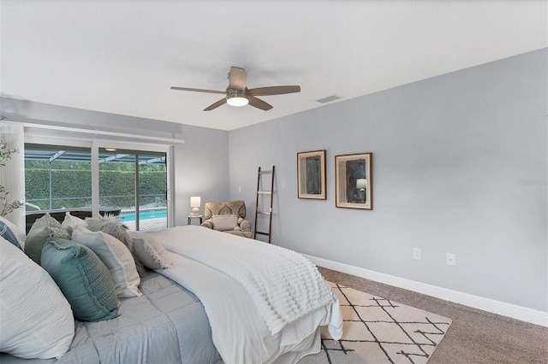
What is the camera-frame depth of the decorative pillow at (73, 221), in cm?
199.1
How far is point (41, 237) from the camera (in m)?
1.51
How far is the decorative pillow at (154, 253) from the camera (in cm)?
191.2
